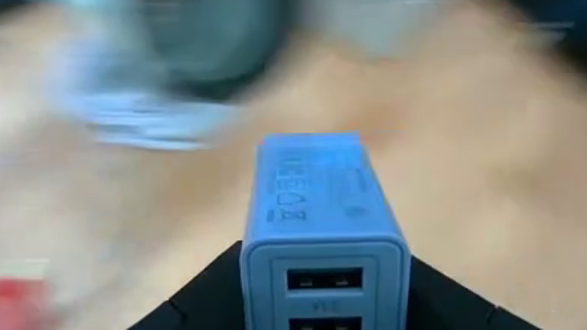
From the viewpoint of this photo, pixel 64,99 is 34 centimeters away.
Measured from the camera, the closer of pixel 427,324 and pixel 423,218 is pixel 427,324.
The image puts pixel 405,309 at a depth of 8 centimeters.
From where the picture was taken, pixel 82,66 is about 34 centimeters away.
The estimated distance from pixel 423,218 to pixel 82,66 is 29 centimeters.
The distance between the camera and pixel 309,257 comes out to 7 centimeters.
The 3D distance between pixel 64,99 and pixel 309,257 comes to 32 centimeters.
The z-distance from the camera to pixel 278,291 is 8 centimeters.
